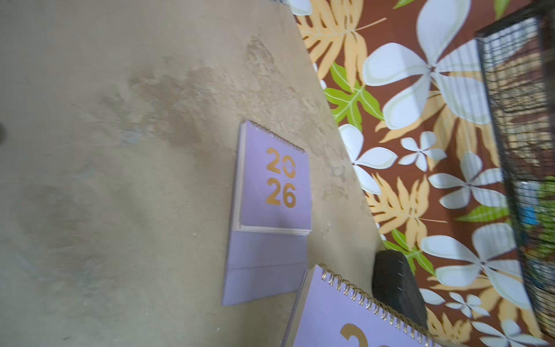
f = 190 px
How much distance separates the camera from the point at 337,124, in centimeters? 53.7 cm
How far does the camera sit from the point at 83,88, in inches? 6.3 in
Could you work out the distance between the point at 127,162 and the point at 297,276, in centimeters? 25.8 cm
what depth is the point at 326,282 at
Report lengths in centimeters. 17.4 cm
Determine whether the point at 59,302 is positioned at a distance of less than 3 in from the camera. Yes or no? no
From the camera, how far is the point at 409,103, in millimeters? 433 mm
